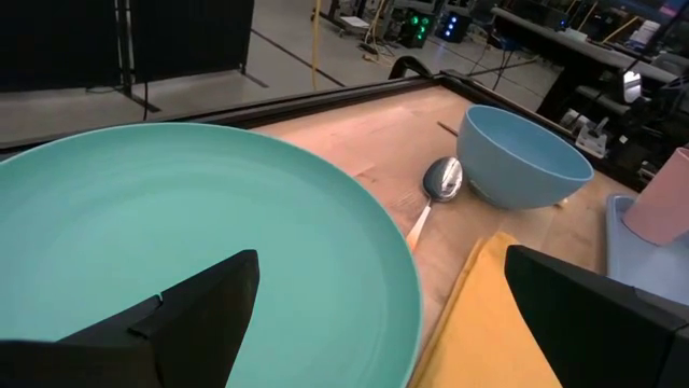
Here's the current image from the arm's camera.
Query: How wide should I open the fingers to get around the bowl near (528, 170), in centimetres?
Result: 12.9 cm
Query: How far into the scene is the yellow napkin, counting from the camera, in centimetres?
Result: 23.9 cm
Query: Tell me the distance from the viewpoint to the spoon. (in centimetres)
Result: 37.9 cm
